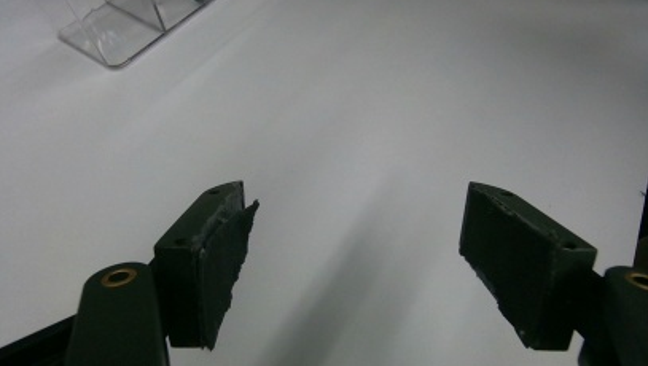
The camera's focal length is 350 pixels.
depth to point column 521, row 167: 0.198 m
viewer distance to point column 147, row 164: 0.186 m
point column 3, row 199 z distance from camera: 0.172 m
